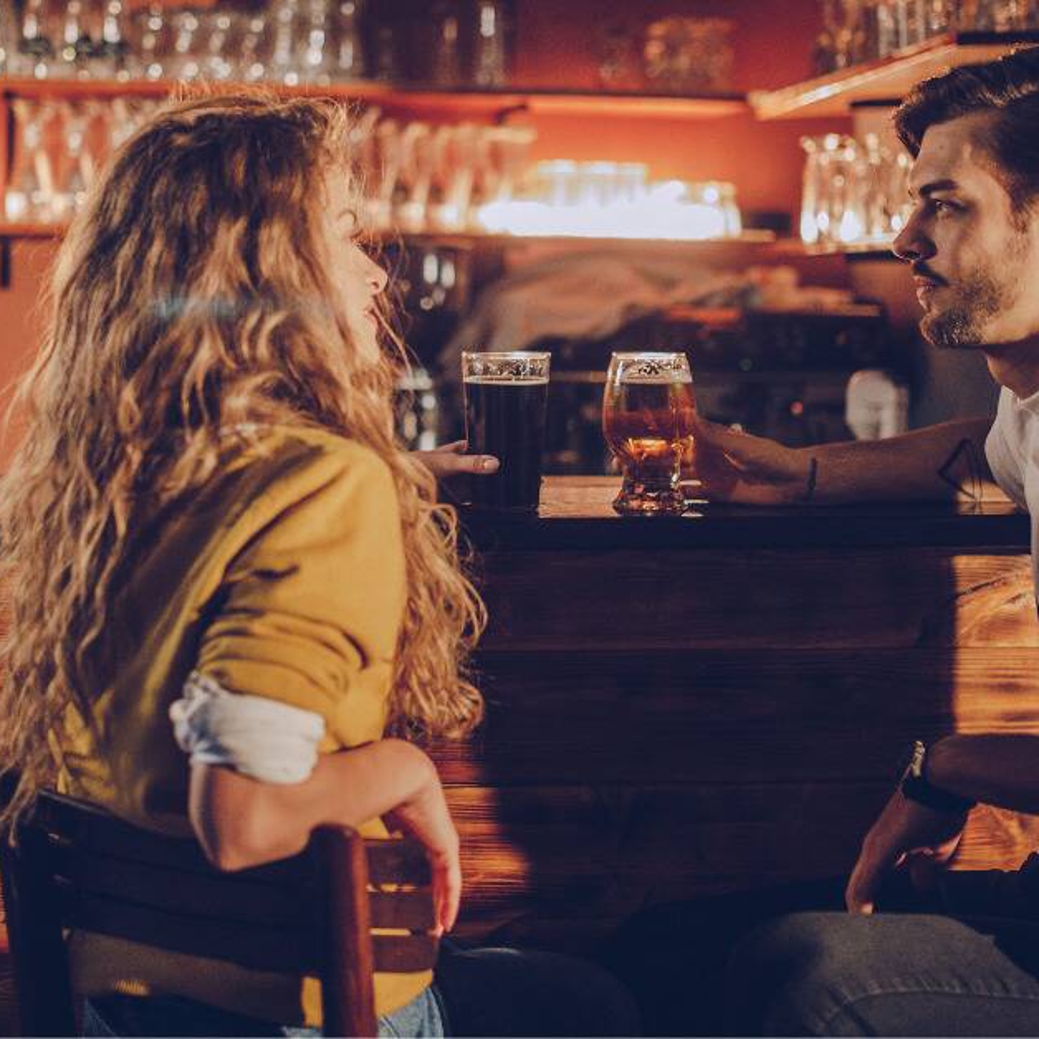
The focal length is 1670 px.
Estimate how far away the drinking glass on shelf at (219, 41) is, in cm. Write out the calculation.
Opposite edges: (217, 10), (217, 80)
Physical span ≈ 17.8 cm
Span in the image = 80 − 10 = 70 px
Depth = focal length × physical span ÷ span in the image = 1670 × 17.8 ÷ 70 = 424.7 cm
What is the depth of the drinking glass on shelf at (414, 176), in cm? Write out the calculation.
Opposite edges: (418, 122), (410, 231)
Physical span ≈ 28.4 cm
Span in the image = √((418 − 410)² + (231 − 122)²) = 109 px
Depth = focal length × physical span ÷ span in the image = 1670 × 28.4 ÷ 109 = 435.1 cm
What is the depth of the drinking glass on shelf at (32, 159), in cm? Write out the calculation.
Opposite edges: (32, 99), (28, 220)
Physical span ≈ 31.8 cm
Span in the image = √((32 − 28)² + (220 − 99)²) = 121 px
Depth = focal length × physical span ÷ span in the image = 1670 × 31.8 ÷ 121 = 438.9 cm
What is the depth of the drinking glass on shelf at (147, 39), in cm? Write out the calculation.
Opposite edges: (149, 6), (145, 80)
Physical span ≈ 18.8 cm
Span in the image = √((149 − 145)² + (80 − 6)²) = 74 px
Depth = focal length × physical span ÷ span in the image = 1670 × 18.8 ÷ 74 = 424.3 cm
